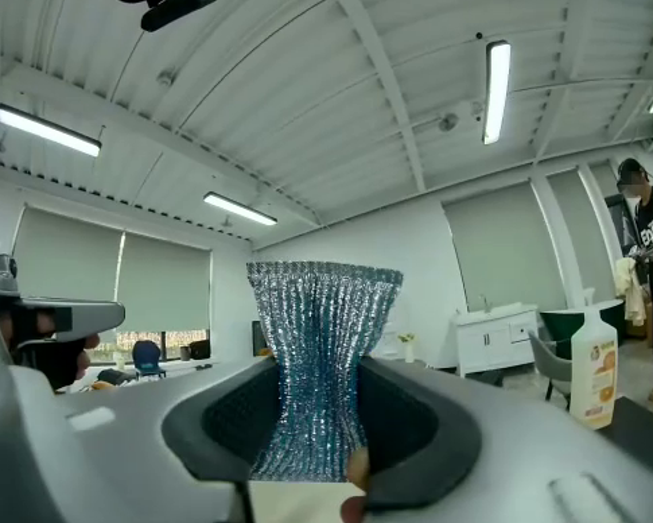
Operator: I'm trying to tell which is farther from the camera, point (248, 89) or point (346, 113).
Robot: point (346, 113)
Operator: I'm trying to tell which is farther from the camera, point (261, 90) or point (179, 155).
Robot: point (179, 155)
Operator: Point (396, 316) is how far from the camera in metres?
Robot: 2.7
